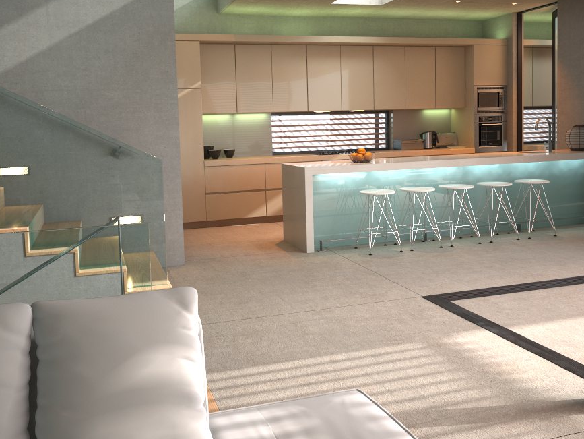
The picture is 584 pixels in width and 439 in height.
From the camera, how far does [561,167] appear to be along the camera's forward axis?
742cm

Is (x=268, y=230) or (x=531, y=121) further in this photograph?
(x=531, y=121)

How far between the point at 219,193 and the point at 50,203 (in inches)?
154

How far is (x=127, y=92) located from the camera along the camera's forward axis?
5.49m

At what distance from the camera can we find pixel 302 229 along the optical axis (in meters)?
6.37

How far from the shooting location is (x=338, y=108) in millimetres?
8613

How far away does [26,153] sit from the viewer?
408cm

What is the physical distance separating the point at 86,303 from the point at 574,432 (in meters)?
2.13

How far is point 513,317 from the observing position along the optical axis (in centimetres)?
420

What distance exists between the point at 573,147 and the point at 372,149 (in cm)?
292

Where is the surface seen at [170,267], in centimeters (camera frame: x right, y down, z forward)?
(-119, 46, 582)

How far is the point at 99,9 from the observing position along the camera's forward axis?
5296 mm

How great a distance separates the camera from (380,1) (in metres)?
8.01

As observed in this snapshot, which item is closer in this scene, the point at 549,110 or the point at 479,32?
the point at 479,32

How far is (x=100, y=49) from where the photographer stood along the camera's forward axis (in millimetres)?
5351

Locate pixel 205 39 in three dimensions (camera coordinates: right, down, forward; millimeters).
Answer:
(-1142, -2361, 7632)

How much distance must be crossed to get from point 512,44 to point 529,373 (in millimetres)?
7045

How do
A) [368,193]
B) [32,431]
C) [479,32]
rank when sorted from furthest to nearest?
[479,32]
[368,193]
[32,431]

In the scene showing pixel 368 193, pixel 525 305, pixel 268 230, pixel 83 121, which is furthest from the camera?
pixel 268 230

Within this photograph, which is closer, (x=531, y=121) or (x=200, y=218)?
(x=200, y=218)

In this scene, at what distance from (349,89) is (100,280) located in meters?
6.87

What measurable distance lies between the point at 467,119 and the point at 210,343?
678 centimetres

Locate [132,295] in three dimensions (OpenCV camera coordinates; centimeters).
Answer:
(-47, 22, 176)
